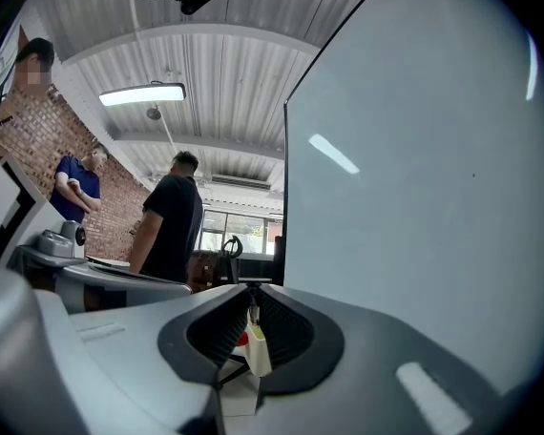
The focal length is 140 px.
Q1. Which sits further from the lens, the spot at pixel (x=208, y=187) or the holder at (x=258, y=347)?
A1. The spot at pixel (x=208, y=187) lies farther out.

Q2. distance the holder at (x=258, y=347) and the spot at pixel (x=175, y=134)
Measure in m.
A2. Roughly 2.8 metres in a straight line.

Q3. The spot at pixel (x=208, y=187) from the spot at pixel (x=319, y=140), distance? Measure in m.
A3. About 3.3 metres apart.

Q4. In terms of distance from the camera, does the spot at pixel (x=319, y=140) exceed the spot at pixel (x=236, y=100)? Answer yes or no.
A4. no

Q5. depth check: the spot at pixel (x=157, y=148) vs the spot at pixel (x=175, y=134), which is farther
A5. It would be the spot at pixel (x=157, y=148).

